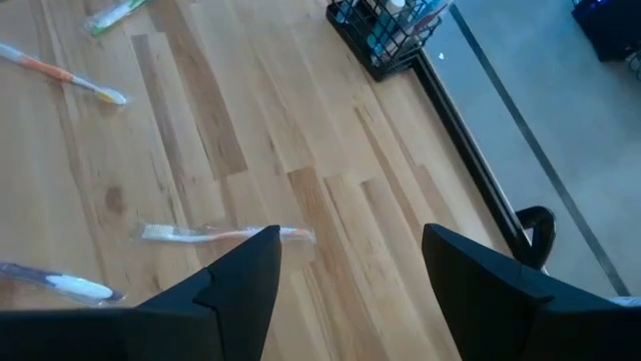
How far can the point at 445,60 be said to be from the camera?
184.4cm

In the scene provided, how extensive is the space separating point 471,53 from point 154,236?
6.747ft

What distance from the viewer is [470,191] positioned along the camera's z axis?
1.637 feet

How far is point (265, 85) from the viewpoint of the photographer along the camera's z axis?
46.7cm

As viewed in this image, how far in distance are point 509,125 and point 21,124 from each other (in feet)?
6.52

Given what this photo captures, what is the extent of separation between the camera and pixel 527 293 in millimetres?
61

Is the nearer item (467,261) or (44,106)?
(467,261)

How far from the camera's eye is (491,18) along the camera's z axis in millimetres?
2095

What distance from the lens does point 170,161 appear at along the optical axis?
1.293ft

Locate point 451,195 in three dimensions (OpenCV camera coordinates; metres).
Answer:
(0.188, 0.022, 0.488)

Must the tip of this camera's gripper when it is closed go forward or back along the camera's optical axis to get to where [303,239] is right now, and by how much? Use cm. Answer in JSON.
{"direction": "forward", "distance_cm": 29.5}

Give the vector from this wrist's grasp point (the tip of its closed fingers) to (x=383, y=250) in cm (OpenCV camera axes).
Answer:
(6.4, 7.3, 31.9)

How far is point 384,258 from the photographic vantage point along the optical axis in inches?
16.73

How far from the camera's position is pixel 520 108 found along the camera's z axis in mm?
1863

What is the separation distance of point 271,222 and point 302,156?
0.328 feet

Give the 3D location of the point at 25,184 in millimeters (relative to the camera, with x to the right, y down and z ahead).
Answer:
(-324, 4, 344)

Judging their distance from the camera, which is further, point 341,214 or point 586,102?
point 586,102

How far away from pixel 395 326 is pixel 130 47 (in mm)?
500

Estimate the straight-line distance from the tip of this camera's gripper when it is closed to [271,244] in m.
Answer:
0.03

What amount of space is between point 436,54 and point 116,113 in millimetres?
1809

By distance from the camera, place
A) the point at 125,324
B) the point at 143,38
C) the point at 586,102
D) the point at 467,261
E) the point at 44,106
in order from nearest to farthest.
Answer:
the point at 125,324
the point at 467,261
the point at 44,106
the point at 143,38
the point at 586,102

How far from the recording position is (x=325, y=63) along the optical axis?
509mm

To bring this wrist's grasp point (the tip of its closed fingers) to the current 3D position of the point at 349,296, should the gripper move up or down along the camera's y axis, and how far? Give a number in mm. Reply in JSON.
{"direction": "down", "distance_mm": 123}

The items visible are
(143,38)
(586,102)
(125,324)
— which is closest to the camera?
(125,324)

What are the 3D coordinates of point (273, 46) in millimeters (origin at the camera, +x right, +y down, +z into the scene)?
(-80, -204, 494)

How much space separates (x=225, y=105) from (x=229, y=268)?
15.83 inches
